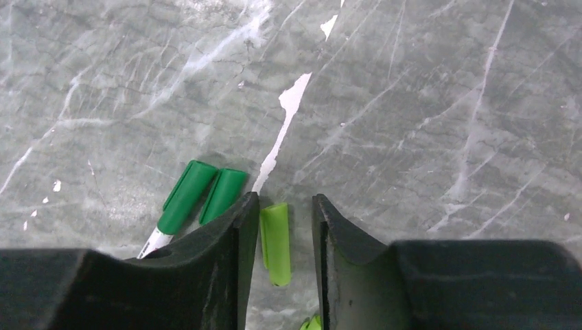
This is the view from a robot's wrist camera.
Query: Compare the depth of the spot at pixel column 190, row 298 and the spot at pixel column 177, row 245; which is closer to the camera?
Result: the spot at pixel column 190, row 298
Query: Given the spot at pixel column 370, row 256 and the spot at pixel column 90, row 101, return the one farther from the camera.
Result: the spot at pixel column 90, row 101
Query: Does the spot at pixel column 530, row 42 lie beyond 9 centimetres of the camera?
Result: yes
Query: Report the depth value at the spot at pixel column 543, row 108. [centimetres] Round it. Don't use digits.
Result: fourteen centimetres
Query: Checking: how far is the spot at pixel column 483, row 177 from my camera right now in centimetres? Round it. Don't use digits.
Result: fifteen centimetres
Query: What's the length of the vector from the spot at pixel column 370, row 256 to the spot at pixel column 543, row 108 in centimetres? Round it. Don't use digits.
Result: thirteen centimetres
